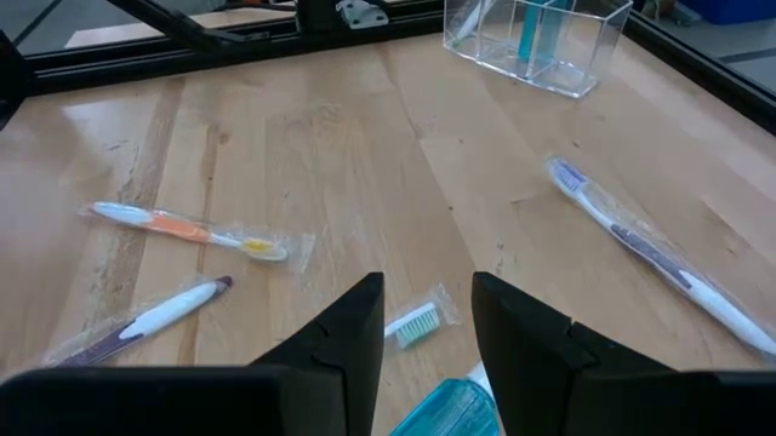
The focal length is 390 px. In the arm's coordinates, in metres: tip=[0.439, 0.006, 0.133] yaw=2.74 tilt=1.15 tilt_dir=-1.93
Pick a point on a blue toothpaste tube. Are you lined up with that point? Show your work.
Blue toothpaste tube: pixel (443, 406)
Where the gripper would land if lowered straight down: (433, 423)
Error right in the picture ≈ 0.005 m
Error up in the picture ≈ 0.008 m
Picture right, in the arm's axes = (cos(yaw), sin(yaw)) = (cos(2.74), sin(2.74)) = (-0.920, 0.391)
Picture up, in the arm's axes = (-sin(yaw), cos(yaw)) = (-0.391, -0.920)
Move = error right * picture right + error up * picture up = 0.005 * (-0.920, 0.391) + 0.008 * (-0.391, -0.920) = (-0.008, -0.005) m
New position = tip + move = (0.439, 0.006) + (-0.008, -0.005) = (0.431, 0.001) m
Length of the move = sqrt((-0.008)^2 + (-0.005)^2) = 0.009 m
Lined up (within 0.02 m)? 0.009 < 0.02, so yes
